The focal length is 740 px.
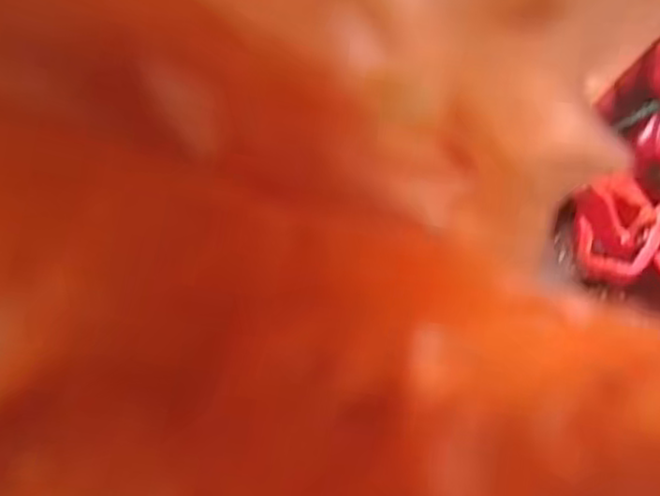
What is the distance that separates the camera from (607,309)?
65.4 centimetres

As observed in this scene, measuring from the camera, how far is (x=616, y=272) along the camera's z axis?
62.9 centimetres

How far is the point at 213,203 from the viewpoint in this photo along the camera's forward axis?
63.1 cm

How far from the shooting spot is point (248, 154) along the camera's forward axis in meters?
0.653

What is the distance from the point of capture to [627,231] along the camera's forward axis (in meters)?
0.634

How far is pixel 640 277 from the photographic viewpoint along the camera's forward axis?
62.7cm
